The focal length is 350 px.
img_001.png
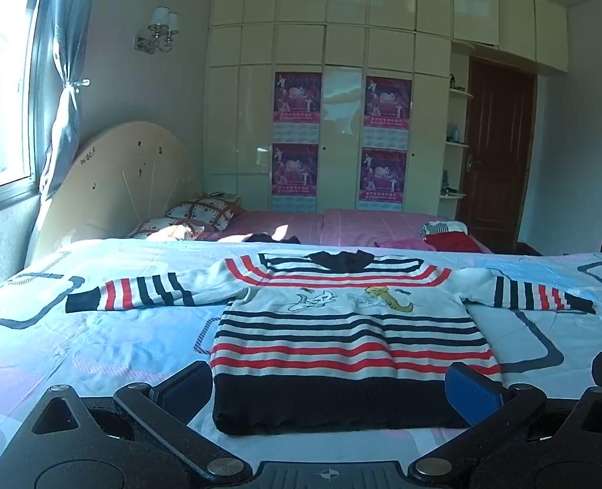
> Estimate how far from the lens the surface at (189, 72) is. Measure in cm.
241.3 cm
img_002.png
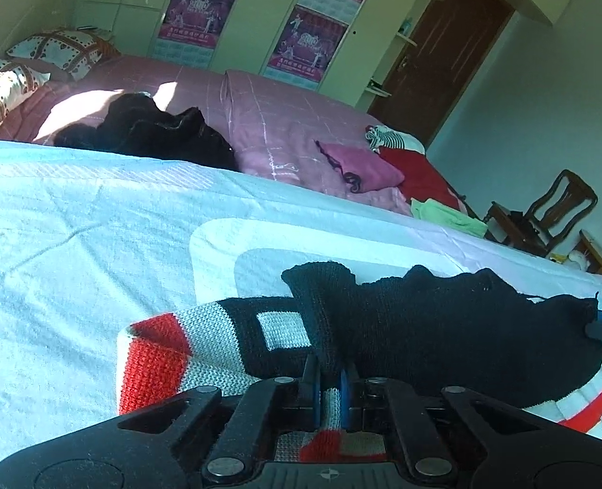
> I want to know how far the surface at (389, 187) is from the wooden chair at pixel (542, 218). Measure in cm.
189.1 cm
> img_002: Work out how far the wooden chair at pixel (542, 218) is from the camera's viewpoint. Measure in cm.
220.8 cm
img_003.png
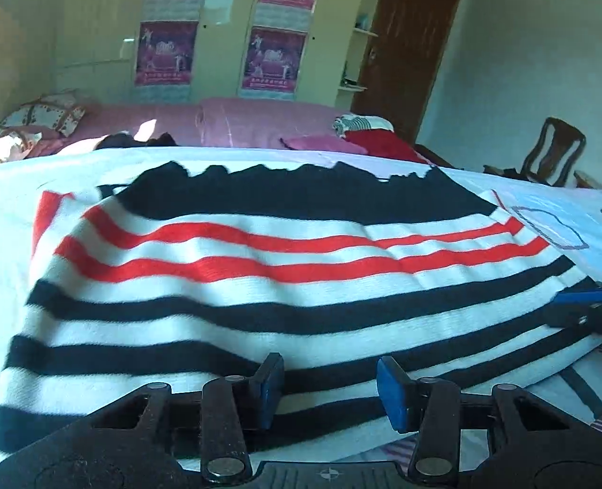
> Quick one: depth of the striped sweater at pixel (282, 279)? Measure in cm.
20.2 cm
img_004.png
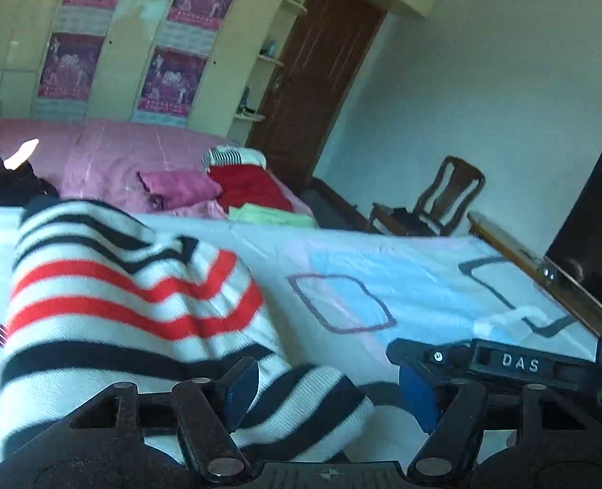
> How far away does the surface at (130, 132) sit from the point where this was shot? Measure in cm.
155.4 cm
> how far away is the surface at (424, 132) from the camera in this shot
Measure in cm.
266.6 cm
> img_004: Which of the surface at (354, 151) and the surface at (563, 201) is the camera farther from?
The surface at (354, 151)
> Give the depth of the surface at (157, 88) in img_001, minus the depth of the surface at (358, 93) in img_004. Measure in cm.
-131.1 cm
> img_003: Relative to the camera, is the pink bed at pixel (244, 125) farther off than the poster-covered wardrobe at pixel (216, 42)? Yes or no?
No
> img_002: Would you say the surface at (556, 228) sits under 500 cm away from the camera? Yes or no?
Yes
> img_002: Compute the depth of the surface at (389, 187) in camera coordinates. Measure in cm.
108.0 cm
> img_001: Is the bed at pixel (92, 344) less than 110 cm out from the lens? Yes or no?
Yes
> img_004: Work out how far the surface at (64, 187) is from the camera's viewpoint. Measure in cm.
95.3 cm
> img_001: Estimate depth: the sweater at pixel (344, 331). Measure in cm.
53.4 cm
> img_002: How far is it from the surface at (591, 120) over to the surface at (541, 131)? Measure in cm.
48.4 cm
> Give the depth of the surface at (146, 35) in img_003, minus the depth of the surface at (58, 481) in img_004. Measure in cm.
182.4 cm
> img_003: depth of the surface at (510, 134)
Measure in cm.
245.0 cm
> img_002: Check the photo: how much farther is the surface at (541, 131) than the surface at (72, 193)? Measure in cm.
212.3 cm
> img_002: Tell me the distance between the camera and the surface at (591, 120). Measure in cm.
187.2 cm
